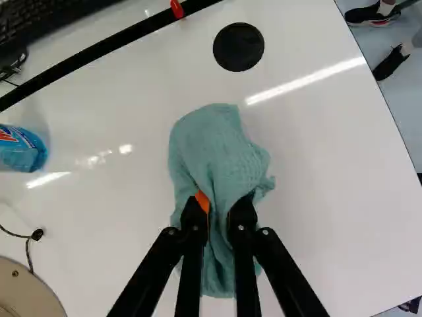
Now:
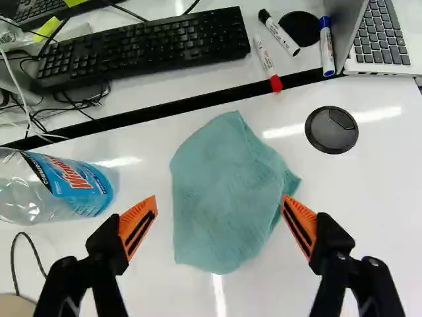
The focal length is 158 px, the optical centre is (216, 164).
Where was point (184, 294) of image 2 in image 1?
[124, 222]
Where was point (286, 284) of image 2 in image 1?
hidden
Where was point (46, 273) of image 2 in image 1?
[10, 230]
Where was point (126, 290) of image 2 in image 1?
[75, 228]
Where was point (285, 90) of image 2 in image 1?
[189, 16]
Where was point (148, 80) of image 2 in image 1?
[58, 35]
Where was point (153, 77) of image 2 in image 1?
[63, 31]
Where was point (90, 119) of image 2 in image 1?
[16, 86]
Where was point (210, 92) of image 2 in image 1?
[117, 32]
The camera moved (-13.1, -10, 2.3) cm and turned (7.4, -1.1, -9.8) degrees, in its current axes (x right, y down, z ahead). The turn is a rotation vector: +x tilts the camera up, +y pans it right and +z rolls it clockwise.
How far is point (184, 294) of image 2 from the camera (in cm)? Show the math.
Same point in image 1: (124, 222)
Lens distortion: small
Corrected for the turn = (124, 222) rotated by (-7.4, 1.1, 9.8) degrees = (113, 228)
Parallax in x = 113 - 184 = -71 px
Pixels from centre = 113 - 216 = -103 px
Depth = (focal length * move right - pixels from centre * move ahead) / parallax = (158 * (-13.1) - (-103) * 2.3) / (-71) = (-2069.8 - (-236.9)) / (-71) = -1832.9 / (-71) = 25.8 cm
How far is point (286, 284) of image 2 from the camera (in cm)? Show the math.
Same point in image 1: hidden, so can't triangulate
Depth: about 24.5 cm
